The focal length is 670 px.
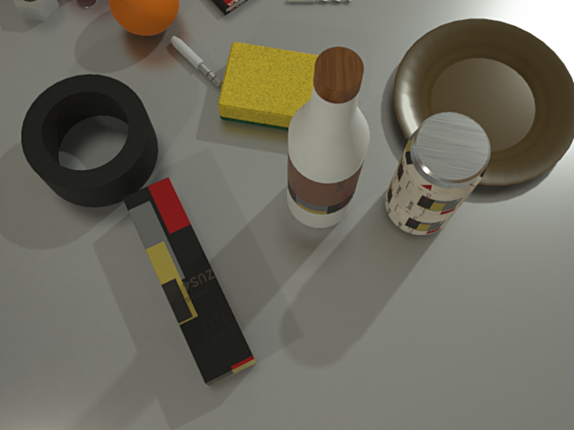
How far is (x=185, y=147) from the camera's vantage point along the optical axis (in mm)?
637

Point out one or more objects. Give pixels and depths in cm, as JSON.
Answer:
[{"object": "box", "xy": [189, 283], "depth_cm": 55.7}, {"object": "bottle", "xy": [328, 142], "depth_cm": 45.8}, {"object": "plug", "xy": [194, 59], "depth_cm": 65.6}]

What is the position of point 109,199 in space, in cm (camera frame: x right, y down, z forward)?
(-16.0, -1.4, 60.6)

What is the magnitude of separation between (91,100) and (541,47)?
437 millimetres

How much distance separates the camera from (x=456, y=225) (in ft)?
2.017

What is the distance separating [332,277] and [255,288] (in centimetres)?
6.9

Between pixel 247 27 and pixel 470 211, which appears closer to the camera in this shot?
pixel 470 211

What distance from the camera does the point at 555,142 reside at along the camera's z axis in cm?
62.7

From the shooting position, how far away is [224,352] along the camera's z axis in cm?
54.0

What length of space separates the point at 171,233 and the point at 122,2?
22.6 centimetres

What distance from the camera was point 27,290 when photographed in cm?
59.4

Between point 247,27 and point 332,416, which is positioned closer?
point 332,416

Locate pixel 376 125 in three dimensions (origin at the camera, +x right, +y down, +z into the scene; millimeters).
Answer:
(86, -86, 646)

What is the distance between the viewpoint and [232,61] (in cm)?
63.3

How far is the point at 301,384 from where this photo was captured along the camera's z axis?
0.570 meters

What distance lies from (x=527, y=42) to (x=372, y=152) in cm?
19.3

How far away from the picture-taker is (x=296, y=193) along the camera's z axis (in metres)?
0.553
